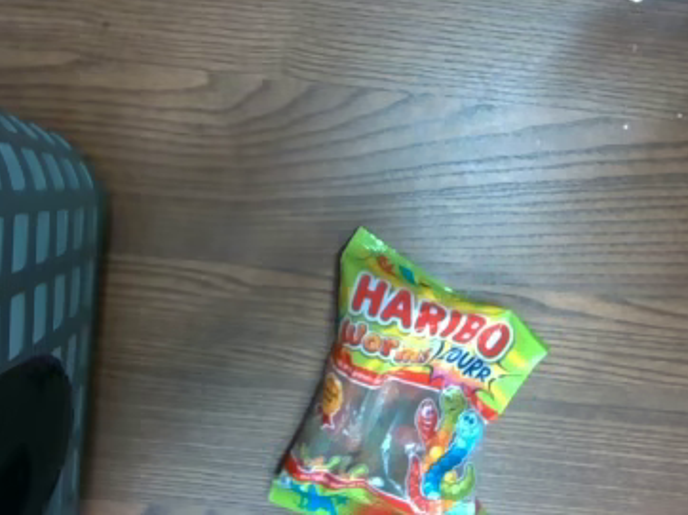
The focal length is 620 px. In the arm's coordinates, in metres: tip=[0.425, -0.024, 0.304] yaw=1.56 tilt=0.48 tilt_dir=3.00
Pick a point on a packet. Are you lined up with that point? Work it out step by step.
Packet: at (436, 354)
Where the gripper would land: (354, 235)
Gap right in the image ≈ 0.050 m
Gap up in the image ≈ -0.069 m
Image right, in the arm's axes = (cos(yaw), sin(yaw)) = (cos(1.56), sin(1.56)) = (0.011, 1.000)
Image up, in the arm's axes = (-sin(yaw), cos(yaw)) = (-1.000, 0.011)
Move = gap right × image right + gap up × image up = 0.050 × (0.011, 1.000) + (-0.069) × (-1.000, 0.011) = (0.070, 0.049) m
New position = tip + move = (0.425, -0.024) + (0.070, 0.049) = (0.495, 0.025) m
Length of the move = √(0.070² + 0.049²) = 0.085 m
Lined up (within 0.02 m)? 0.085 ≥ 0.02, so no
